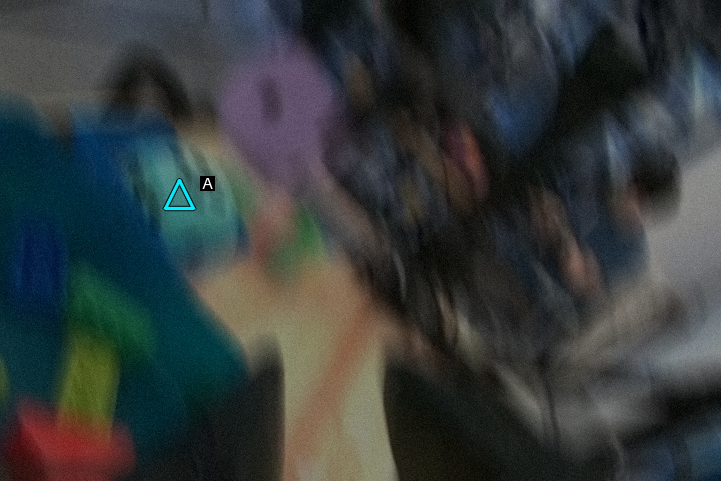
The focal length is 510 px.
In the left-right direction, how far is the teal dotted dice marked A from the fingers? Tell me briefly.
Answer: It's 0.102 meters left.
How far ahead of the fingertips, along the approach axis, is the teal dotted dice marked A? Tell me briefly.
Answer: Approximately 0.303 meters.
